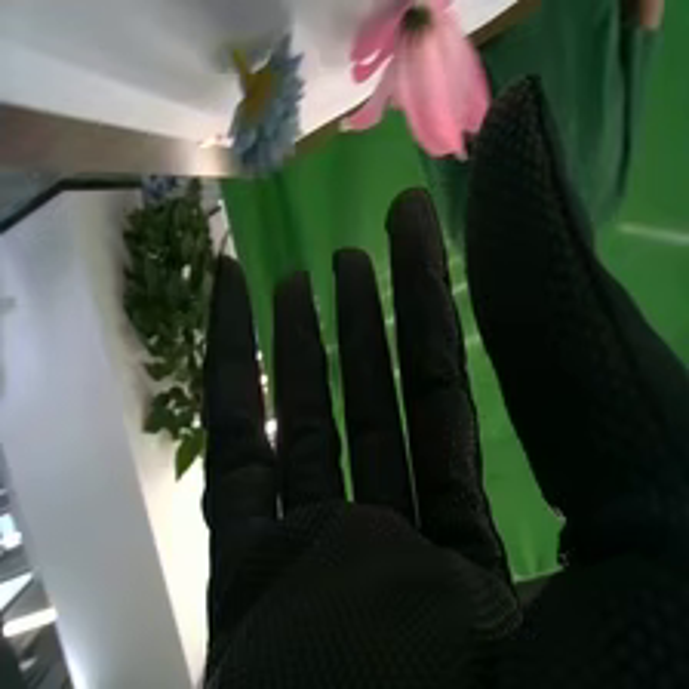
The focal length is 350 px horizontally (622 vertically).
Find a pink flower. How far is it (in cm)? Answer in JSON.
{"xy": [435, 75], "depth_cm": 16.1}
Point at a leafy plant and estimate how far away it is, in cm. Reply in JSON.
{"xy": [167, 275], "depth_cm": 247.7}
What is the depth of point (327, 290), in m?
1.287
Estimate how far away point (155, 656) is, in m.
2.382
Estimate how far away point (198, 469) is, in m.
2.796
